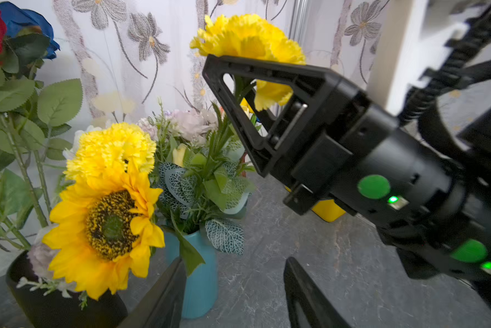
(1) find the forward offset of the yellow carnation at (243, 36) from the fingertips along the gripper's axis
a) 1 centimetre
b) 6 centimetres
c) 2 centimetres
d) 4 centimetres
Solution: b
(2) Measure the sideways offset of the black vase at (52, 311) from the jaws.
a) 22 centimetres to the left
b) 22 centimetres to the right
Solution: a
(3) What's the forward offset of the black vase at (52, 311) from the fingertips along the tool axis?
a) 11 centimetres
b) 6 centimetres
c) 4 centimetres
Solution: b
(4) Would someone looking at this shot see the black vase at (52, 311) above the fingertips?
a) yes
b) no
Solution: b
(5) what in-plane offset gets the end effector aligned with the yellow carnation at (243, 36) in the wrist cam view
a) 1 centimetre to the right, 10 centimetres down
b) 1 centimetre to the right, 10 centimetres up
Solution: b
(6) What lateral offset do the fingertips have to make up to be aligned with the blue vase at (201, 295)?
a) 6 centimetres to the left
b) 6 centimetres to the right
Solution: a
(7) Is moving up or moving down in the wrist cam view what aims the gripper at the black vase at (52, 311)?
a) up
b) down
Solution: b
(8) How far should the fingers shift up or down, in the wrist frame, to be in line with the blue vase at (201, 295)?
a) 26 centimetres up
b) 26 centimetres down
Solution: b
